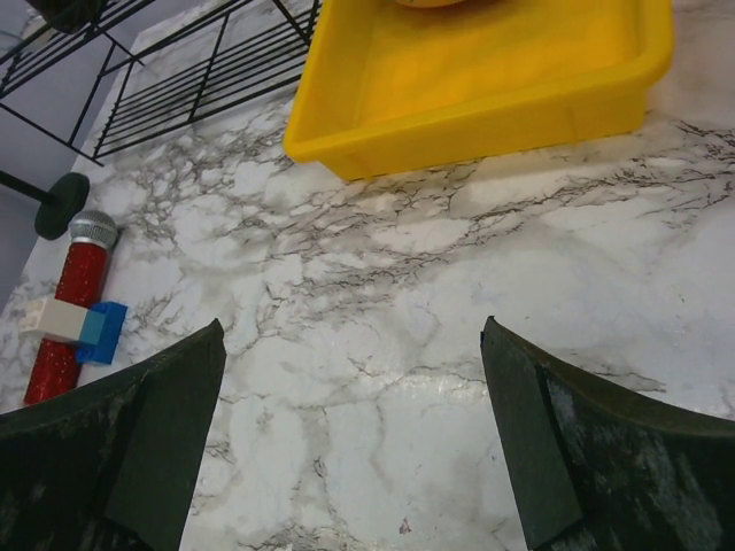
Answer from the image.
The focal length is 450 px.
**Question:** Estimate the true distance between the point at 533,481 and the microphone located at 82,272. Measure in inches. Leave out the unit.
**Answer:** 21.1

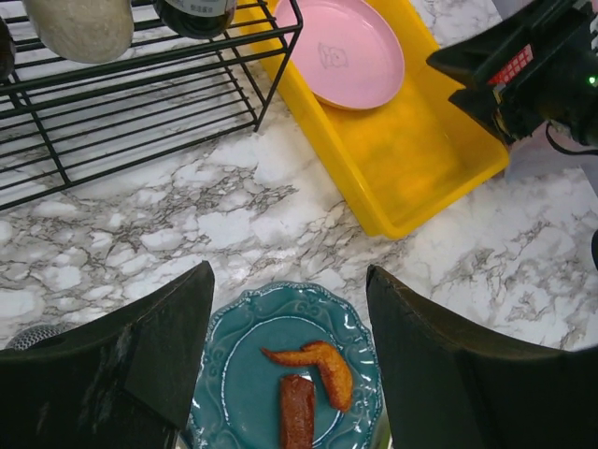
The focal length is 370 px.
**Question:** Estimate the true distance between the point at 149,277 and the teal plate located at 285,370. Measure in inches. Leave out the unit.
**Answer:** 6.6

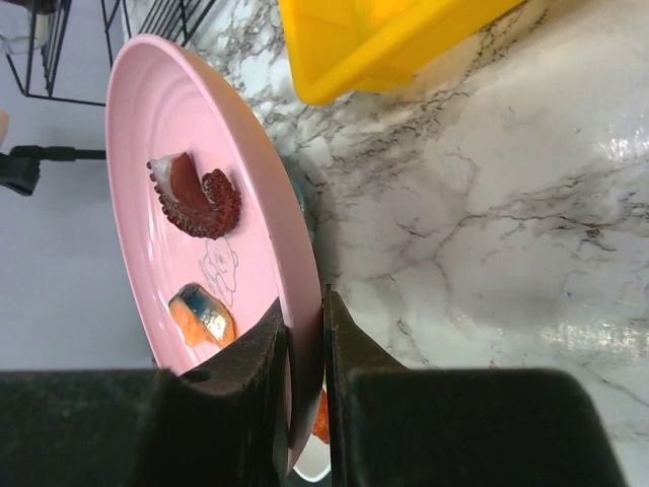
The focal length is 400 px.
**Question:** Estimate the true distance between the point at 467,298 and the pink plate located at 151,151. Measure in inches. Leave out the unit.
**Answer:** 8.0

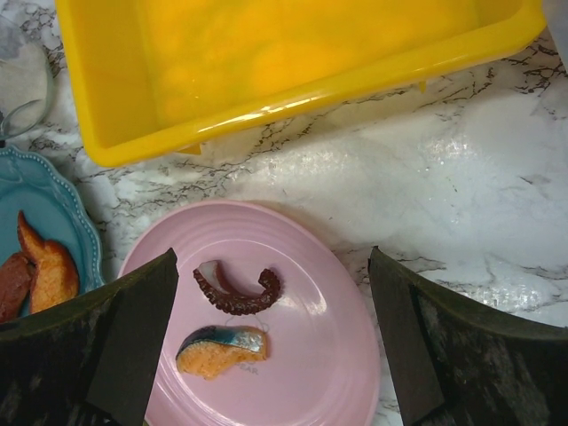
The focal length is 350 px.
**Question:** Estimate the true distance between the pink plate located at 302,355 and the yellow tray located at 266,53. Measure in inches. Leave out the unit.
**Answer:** 8.1

